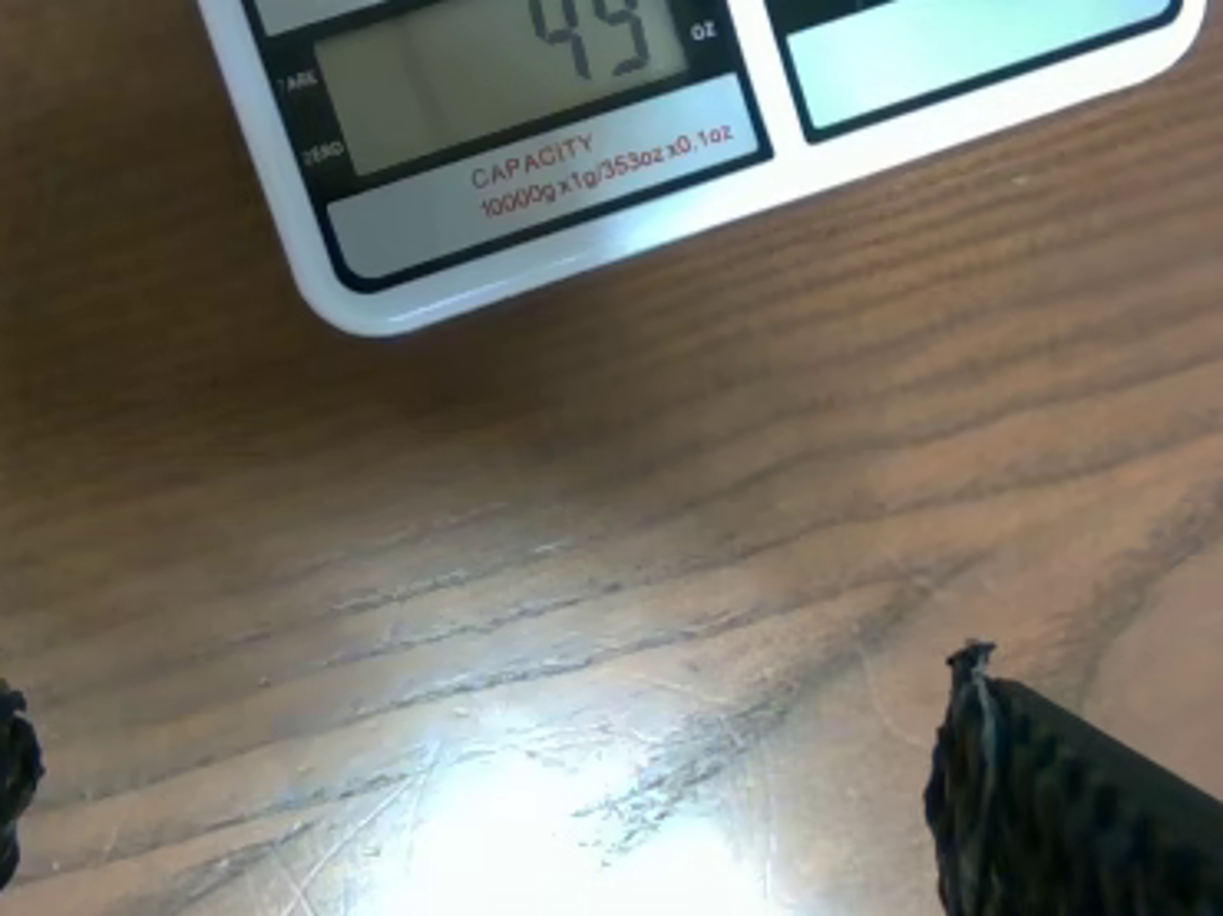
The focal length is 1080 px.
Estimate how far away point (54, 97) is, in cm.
16.3
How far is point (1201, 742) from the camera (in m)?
0.18
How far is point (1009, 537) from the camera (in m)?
0.18
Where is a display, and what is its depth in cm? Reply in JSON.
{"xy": [560, 38], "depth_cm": 15.4}
